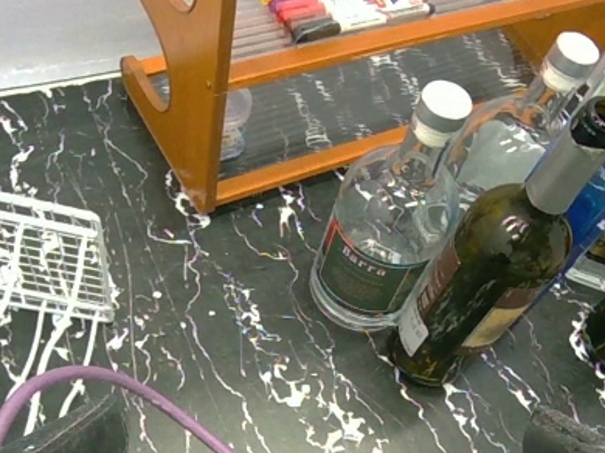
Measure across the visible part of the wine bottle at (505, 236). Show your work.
Actual size ≈ 7.1 cm
Edge pixels: (470, 206), (553, 276)
Size in the image = √((553 − 470)² + (276 − 206)²) = 109 px
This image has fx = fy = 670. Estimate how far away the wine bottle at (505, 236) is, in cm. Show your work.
Distance from the camera = focal length × actual size ÷ size in the image = 670 × 7.1 ÷ 109 = 43.6 cm
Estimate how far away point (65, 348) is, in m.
0.53
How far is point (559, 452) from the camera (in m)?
0.12
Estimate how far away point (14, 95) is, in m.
0.64
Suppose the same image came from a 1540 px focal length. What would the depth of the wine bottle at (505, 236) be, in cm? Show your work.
Distance from the camera = focal length × actual size ÷ size in the image = 1540 × 7.1 ÷ 109 = 100.3 cm
